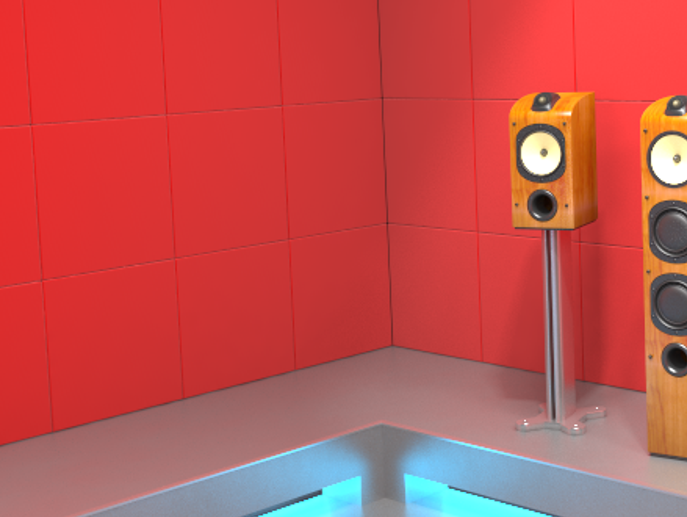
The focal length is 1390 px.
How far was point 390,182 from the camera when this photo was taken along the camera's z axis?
5.54 m

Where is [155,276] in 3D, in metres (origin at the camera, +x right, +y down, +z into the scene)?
(-0.64, 0.06, 4.90)

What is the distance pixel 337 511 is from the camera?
4.50 m

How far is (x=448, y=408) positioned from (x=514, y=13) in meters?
1.42

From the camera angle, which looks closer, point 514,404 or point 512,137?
point 512,137

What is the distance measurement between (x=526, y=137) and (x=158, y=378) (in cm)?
161

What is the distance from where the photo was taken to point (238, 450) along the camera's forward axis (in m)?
4.36

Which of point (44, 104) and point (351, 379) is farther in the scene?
point (351, 379)

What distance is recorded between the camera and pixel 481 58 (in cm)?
507

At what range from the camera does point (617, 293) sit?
4.74 meters

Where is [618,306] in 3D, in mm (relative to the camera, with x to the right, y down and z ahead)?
(950, 167, 4743)

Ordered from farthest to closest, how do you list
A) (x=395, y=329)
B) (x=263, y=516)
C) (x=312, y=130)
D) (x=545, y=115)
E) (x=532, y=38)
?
(x=395, y=329), (x=312, y=130), (x=532, y=38), (x=263, y=516), (x=545, y=115)

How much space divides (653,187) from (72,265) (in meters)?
1.95

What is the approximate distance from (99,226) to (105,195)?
106 millimetres

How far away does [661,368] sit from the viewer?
3.94 meters

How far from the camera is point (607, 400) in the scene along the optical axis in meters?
4.65

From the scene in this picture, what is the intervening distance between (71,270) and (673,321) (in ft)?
6.53

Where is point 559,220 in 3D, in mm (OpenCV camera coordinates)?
(658, -116, 4197)

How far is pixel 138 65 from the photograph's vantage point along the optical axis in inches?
188

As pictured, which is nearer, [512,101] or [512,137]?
[512,137]

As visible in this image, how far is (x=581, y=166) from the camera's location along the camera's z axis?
4.22m

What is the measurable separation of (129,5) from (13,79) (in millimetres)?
486

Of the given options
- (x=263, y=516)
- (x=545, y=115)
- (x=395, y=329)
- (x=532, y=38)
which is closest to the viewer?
(x=545, y=115)
